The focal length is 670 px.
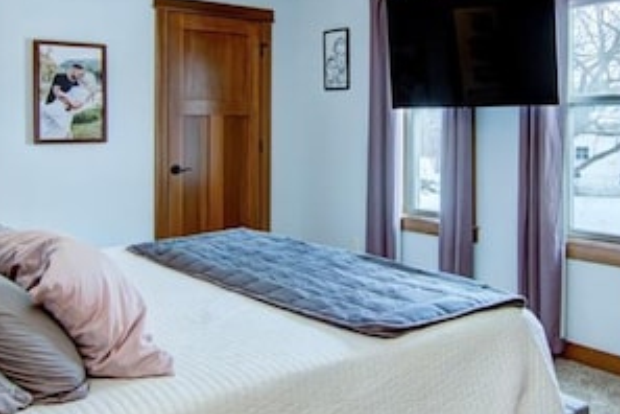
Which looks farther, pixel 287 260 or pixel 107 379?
pixel 287 260

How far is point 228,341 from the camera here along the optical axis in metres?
1.96

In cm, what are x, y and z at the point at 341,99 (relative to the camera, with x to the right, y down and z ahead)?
(25, -84, 509)

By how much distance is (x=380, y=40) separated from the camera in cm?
452

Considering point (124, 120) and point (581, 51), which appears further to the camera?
point (124, 120)

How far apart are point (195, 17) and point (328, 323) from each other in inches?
136

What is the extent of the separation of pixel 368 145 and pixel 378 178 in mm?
295

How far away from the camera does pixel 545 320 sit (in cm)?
355

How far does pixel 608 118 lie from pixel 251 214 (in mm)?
2878

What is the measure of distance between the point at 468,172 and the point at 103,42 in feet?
8.46

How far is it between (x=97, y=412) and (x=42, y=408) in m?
0.12

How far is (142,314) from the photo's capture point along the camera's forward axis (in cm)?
180

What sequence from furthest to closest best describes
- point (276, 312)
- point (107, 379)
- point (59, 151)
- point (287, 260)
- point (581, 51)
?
point (59, 151) > point (581, 51) > point (287, 260) > point (276, 312) > point (107, 379)

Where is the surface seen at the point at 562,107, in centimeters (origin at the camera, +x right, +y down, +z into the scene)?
(136, -53, 345)

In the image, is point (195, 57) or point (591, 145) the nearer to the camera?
point (591, 145)

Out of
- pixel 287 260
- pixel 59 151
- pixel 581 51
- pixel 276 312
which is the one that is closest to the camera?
pixel 276 312

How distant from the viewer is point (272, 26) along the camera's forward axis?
5325 millimetres

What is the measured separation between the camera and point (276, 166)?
548 cm

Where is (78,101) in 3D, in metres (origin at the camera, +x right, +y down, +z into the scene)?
(-1.50, -0.71, 4.51)

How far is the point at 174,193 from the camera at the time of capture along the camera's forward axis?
4.99m

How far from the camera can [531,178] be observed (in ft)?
11.7

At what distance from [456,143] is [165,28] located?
2253mm

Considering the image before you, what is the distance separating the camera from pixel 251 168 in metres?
5.33
